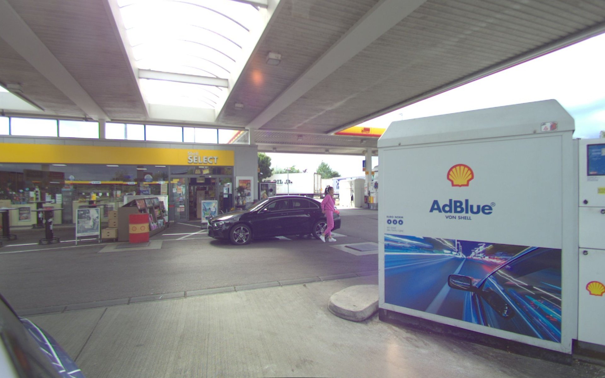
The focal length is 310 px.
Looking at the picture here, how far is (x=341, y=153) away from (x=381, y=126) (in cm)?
990

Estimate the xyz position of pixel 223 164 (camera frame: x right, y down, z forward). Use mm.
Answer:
(-3930, -1201, 16708)

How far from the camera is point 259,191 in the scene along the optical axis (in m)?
17.4

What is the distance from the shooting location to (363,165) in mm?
26248

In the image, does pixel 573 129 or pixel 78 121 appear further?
pixel 78 121

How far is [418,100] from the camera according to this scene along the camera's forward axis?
11.0ft

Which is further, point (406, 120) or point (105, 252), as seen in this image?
point (105, 252)

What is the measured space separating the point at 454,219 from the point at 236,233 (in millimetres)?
7159

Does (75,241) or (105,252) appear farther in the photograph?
(75,241)

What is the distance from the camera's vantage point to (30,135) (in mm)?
13735

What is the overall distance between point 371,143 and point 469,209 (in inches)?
847

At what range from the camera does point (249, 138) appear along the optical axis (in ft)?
69.2

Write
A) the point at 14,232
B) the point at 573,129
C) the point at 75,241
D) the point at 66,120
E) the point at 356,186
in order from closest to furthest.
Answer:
the point at 573,129 < the point at 75,241 < the point at 14,232 < the point at 66,120 < the point at 356,186

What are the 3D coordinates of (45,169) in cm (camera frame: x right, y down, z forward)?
(-1368, -96, 1704)

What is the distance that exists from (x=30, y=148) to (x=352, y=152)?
23.2m

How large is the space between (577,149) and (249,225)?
8.38 m

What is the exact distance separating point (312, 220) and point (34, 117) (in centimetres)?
1344

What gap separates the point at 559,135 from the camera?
269 centimetres

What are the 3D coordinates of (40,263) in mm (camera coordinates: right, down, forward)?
(-5962, 1699, 7273)

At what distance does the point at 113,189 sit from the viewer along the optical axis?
22.1m

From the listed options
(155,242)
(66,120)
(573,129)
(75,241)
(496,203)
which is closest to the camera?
(573,129)

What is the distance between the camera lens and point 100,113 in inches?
531

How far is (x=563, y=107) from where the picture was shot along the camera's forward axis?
2.69 metres
